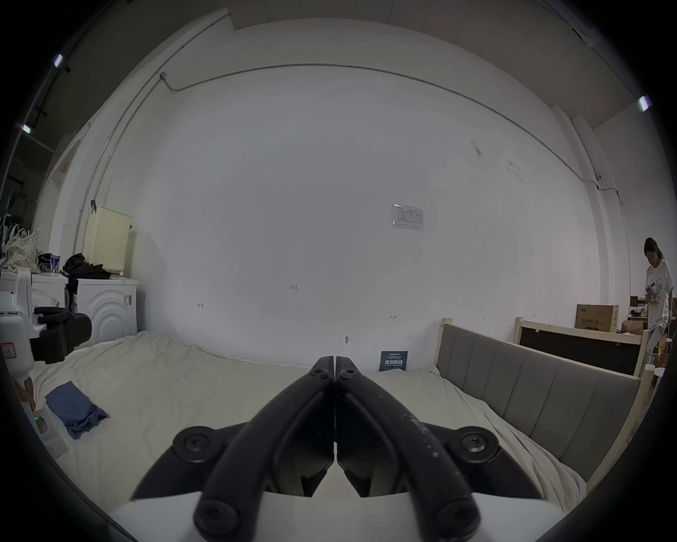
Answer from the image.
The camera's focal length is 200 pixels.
how far away is the spot at (289, 269) from the camera in this shot
(A) 59 centimeters (B) 30 centimeters (C) 117 centimeters
=> (C) 117 centimeters
The spot at (331, 143) to the spot at (391, 166), how far?
(A) 205 centimeters (B) 124 centimeters (C) 46 centimeters (D) 75 centimeters
=> (C) 46 centimeters
Which is nearer in depth, the spot at (505, 284) or the spot at (460, 400)?
(A) the spot at (460, 400) (B) the spot at (505, 284)
=> (A) the spot at (460, 400)
